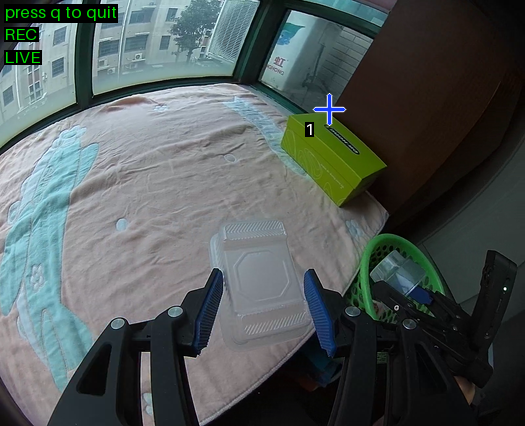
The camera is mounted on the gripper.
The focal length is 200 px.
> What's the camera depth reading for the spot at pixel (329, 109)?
1.011 metres
